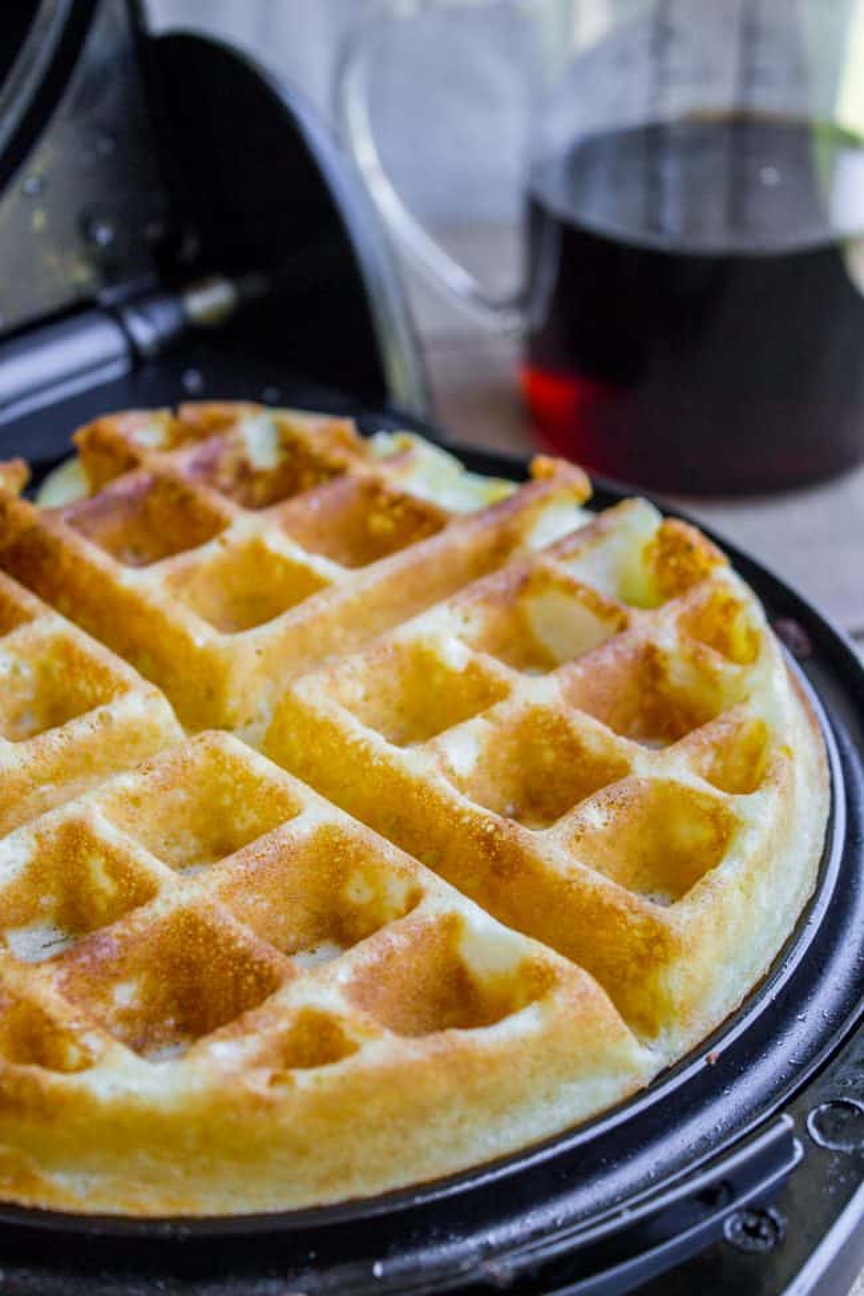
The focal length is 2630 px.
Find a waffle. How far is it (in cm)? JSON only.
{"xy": [590, 763], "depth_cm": 42.0}
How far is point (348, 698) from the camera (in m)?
0.433
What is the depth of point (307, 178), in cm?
54.7
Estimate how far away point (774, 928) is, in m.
0.400
